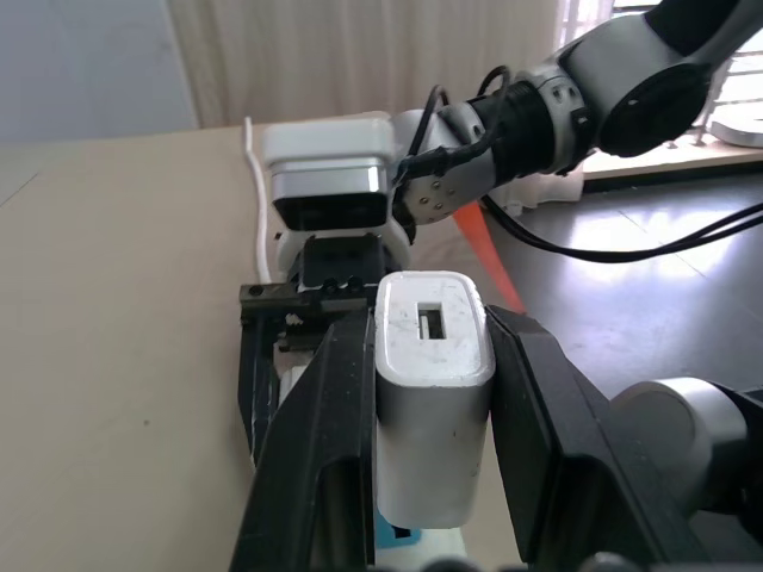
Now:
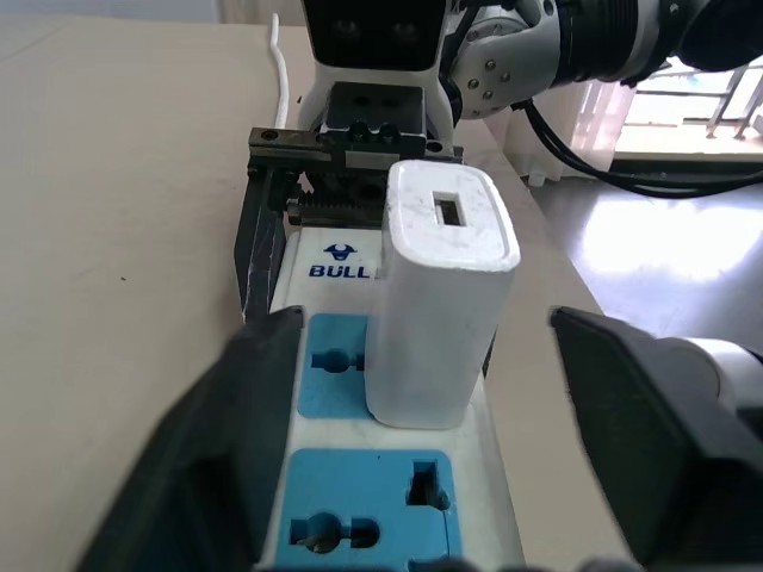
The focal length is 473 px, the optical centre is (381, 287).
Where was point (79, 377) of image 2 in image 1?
[121, 525]
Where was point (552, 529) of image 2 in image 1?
out of view
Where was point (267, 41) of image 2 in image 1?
[242, 145]
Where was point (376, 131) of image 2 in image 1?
[344, 286]
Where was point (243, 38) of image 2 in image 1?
[220, 144]
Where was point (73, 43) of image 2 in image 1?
[66, 172]
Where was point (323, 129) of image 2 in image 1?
[301, 288]
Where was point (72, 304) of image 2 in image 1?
[104, 453]
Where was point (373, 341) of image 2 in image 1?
hidden
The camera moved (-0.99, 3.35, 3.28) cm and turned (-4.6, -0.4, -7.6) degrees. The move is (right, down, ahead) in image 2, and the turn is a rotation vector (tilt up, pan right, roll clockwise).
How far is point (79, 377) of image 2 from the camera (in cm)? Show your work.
Match in image 1: (121, 525)
Lens distortion: small
Without the rotation = (121, 525) rotated by (4.6, 0.4, 7.6) degrees = (108, 444)
Disparity in y = 444 - 377 = 67 px
Pixels from centre = 444 - 287 = 157 px
Depth = (focal length * move down - pixels from centre * move ahead) / disparity = (473 * 3.35 - 157 * 3.28) / 67 = (1584.55 - 514.96) / 67 = 1069.59 / 67 = 16.0 cm
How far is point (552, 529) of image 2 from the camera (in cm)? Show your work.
Match in image 1: out of view, so can't triangulate
Depth by eye ~ 12.1 cm
